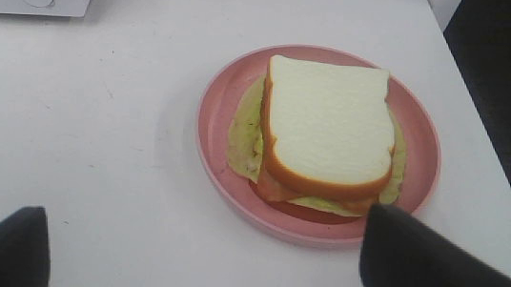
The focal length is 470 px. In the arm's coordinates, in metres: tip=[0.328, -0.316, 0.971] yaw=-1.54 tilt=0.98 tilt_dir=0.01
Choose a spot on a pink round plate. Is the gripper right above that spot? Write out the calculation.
Pink round plate: pixel (215, 130)
Spot straight below the gripper: below the picture
Error right in the picture ≈ 0.025 m
Error up in the picture ≈ 0.196 m
Picture right, in the arm's axes = (cos(yaw), sin(yaw)) = (cos(-1.54), sin(-1.54)) = (0.031, -1.000)
Picture up, in the arm's axes = (-sin(yaw), cos(yaw)) = (1.000, 0.031)
Move = error right × picture right + error up × picture up = 0.025 × (0.031, -1.000) + 0.196 × (1.000, 0.031) = (0.197, -0.019) m
Goal = tip + move = (0.328, -0.316) + (0.197, -0.019) = (0.525, -0.335) m
Length of the move = √(0.197² + (-0.019)²) = 0.198 m
Lined up (within 0.02 m)? 0.198 ≥ 0.02, so no
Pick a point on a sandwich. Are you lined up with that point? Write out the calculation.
Sandwich: pixel (325, 130)
Spot straight below the gripper: below the picture
Error right in the picture ≈ 0.109 m
Error up in the picture ≈ 0.169 m
Picture right, in the arm's axes = (cos(yaw), sin(yaw)) = (cos(-1.54), sin(-1.54)) = (0.031, -1.000)
Picture up, in the arm's axes = (-sin(yaw), cos(yaw)) = (1.000, 0.031)
Move = error right × picture right + error up × picture up = 0.109 × (0.031, -1.000) + 0.169 × (1.000, 0.031) = (0.172, -0.104) m
Goal = tip + move = (0.328, -0.316) + (0.172, -0.104) = (0.500, -0.420) m
Length of the move = √(0.172² + (-0.104)²) = 0.201 m
Lined up (within 0.02 m)? 0.201 ≥ 0.02, so no
